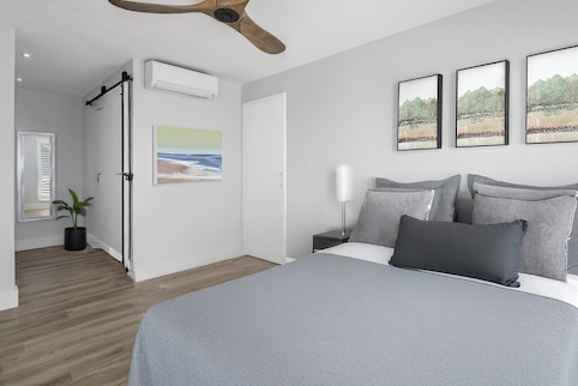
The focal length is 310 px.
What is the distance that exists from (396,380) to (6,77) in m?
3.66

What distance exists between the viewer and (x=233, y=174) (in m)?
4.49

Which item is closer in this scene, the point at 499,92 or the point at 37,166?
the point at 499,92

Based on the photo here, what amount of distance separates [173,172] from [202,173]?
1.23ft

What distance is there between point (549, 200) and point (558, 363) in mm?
1133

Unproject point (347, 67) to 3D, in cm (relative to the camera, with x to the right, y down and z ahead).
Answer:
(63, -134, 321)

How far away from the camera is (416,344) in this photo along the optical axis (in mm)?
1044

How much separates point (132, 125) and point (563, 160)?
393 cm

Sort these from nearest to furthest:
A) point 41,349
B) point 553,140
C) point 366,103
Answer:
point 553,140
point 41,349
point 366,103

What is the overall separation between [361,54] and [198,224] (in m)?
2.85

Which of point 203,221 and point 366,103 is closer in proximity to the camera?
point 366,103

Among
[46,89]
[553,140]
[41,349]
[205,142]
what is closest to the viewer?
[553,140]

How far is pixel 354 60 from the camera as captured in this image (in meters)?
3.14

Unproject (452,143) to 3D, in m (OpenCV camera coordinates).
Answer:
(1.35, -0.42, 2.48)

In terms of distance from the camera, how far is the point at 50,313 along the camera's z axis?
2.86 metres

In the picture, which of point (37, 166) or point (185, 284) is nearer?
point (185, 284)

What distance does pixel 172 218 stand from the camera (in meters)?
3.94

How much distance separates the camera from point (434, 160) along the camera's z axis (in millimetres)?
2590

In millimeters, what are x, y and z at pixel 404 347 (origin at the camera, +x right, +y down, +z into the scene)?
(379, 495, 1033)

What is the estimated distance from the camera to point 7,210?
9.60ft

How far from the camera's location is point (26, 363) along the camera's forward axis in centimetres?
217

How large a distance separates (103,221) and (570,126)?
17.5 ft

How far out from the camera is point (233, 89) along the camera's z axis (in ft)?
14.5
